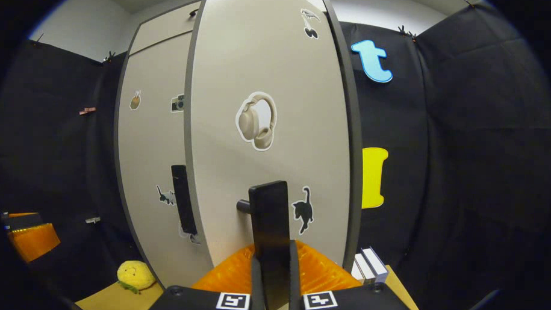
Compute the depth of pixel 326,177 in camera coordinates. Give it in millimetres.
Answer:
About 242 mm.
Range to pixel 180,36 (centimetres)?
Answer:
It's roughly 32.7 cm from the lens.
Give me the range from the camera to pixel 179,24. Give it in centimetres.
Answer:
Pixel 179,24 sits about 32.8 cm away.
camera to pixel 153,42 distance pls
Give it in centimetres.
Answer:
I'd say 33.6 cm.
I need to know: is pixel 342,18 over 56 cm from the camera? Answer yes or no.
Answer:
yes
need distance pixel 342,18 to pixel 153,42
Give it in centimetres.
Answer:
Somewhere around 101.9 cm.
